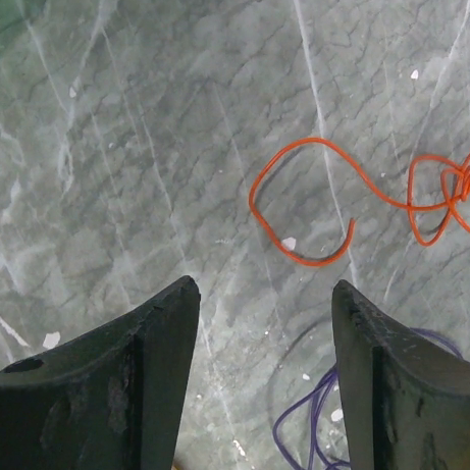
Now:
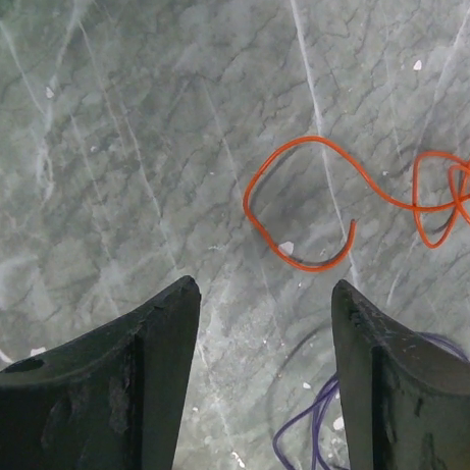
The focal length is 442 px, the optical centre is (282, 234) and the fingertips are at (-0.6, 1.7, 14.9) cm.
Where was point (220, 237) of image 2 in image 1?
[227, 231]
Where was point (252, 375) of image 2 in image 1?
[254, 365]
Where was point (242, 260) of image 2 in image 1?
[246, 254]
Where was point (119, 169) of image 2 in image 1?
[135, 165]
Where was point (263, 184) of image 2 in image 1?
[268, 182]
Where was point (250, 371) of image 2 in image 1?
[252, 361]
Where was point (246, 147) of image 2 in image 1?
[253, 147]
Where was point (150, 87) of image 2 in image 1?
[165, 89]
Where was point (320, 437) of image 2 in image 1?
[318, 428]
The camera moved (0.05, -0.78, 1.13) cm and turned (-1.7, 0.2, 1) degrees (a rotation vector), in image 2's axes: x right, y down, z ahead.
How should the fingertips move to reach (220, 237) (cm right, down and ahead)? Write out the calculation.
Same point in image 1: (227, 231)
Lens distortion: small
Corrected for the turn = (227, 231) rotated by (1.7, -0.2, -1) degrees = (225, 219)
Parallax in y = 219 - 237 = -18 px
Pixels from centre = 219 - 234 = -15 px
Depth = (focal length * move down - pixels from centre * move ahead) / parallax = (442 * (-0.78) - (-15) * 1.13) / (-18) = (-344.76 - (-16.95)) / (-18) = -327.81 / (-18) = 18.2 cm
Right of the camera = (x - centre x) * depth / focal length = (220 - 282) * 18.2 / 442 = -2.6 cm
Down from the camera = (y - centre y) * depth / focal length = (237 - 234) * 18.2 / 442 = 0.1 cm
From the fingertips = (right, down, depth) - fingertips = (-2.6, 0.1, 18.2) - (-0.6, 1.7, 14.9) = (-2.0, -1.6, 3.3) cm
Between the fingers? no
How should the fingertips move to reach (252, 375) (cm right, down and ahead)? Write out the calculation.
Same point in image 1: (254, 365)
Lens distortion: small
Corrected for the turn = (254, 365) rotated by (1.7, -0.2, -1) degrees = (255, 351)
Parallax in y = 351 - 375 = -24 px
Pixels from centre = 351 - 234 = 117 px
Depth = (focal length * move down - pixels from centre * move ahead) / parallax = (442 * (-0.78) - 117 * 1.13) / (-24) = (-344.76 - 132.21) / (-24) = -476.97 / (-24) = 19.9 cm
Right of the camera = (x - centre x) * depth / focal length = (252 - 282) * 19.9 / 442 = -1.4 cm
Down from the camera = (y - centre y) * depth / focal length = (375 - 234) * 19.9 / 442 = 6.3 cm
From the fingertips = (right, down, depth) - fingertips = (-1.4, 6.3, 19.9) - (-0.6, 1.7, 14.9) = (-0.8, 4.6, 5.0) cm
Between the fingers? no
